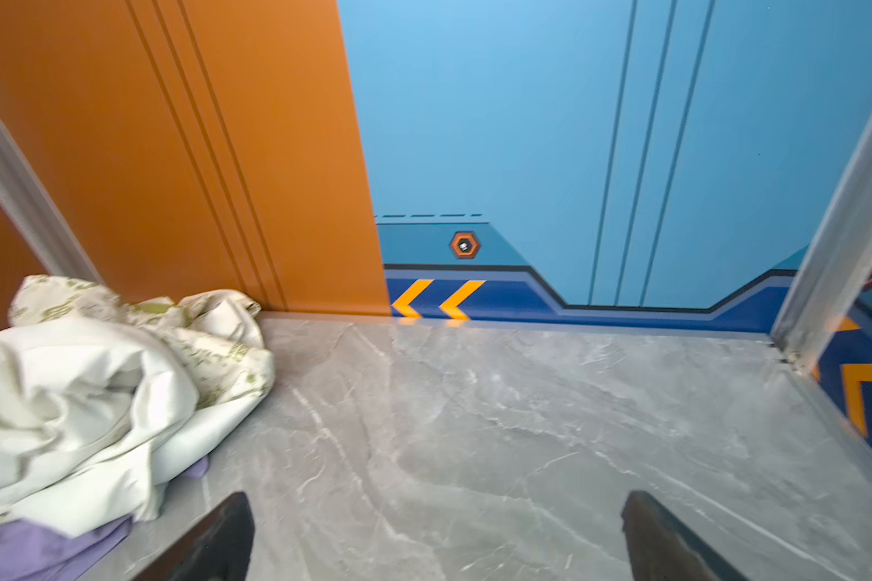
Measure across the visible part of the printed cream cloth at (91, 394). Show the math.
Actual size: about 25.2 cm
Edge pixels: (81, 533), (100, 285)
Size in the image = sqrt((100 - 81)^2 + (533 - 285)^2) = 249 px
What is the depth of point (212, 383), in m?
0.441
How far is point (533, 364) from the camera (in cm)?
50.1
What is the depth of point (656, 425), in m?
0.412
